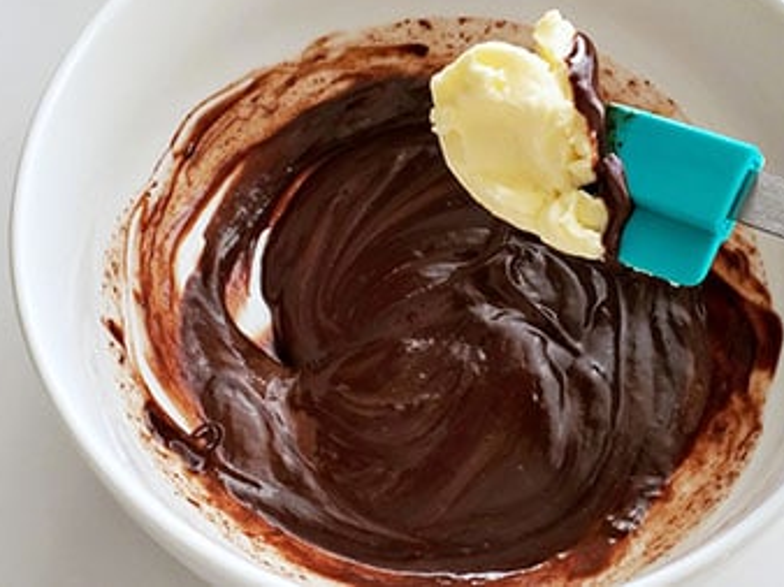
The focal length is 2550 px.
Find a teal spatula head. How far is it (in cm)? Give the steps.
Pixel: (678, 191)
Edge pixels: (666, 119), (692, 284)
Size in pixels = sqrt((692 - 666)**2 + (284 - 119)**2) = 167 px
Real size ~ 4.1 cm
Depth = focal length * real size / size in pixels = 2550 * 4.1 / 167 = 62.6 cm
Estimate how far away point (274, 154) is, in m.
0.721
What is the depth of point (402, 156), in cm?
72.6
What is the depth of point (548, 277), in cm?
70.0
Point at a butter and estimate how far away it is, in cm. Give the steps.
Pixel: (523, 138)
Edge pixels: (481, 42), (571, 254)
Size in pixels = sqrt((571 - 481)**2 + (254 - 42)**2) = 230 px
Real size ~ 5.7 cm
Depth = focal length * real size / size in pixels = 2550 * 5.7 / 230 = 63.2 cm
